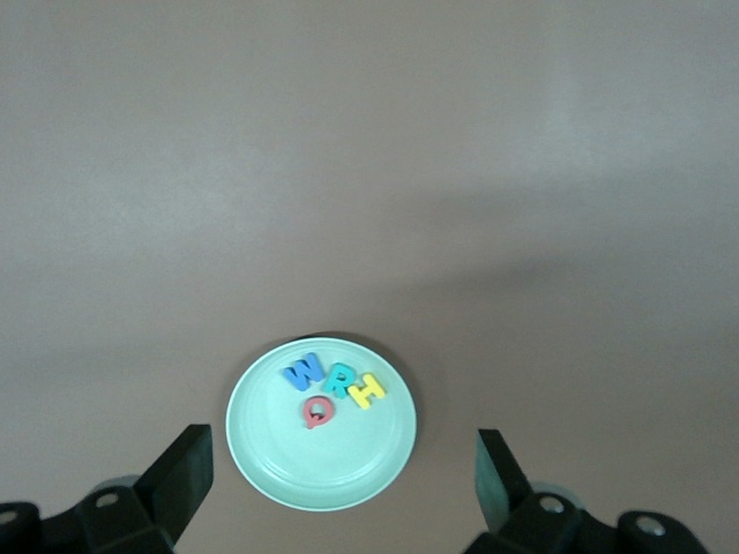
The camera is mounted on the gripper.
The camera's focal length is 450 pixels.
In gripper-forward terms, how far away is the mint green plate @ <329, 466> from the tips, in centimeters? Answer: Approx. 32.6 cm
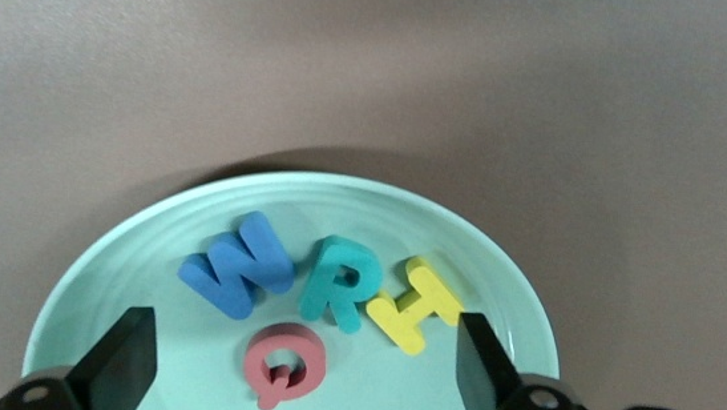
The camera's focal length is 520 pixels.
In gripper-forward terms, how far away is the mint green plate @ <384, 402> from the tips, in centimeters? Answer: Approx. 5.3 cm
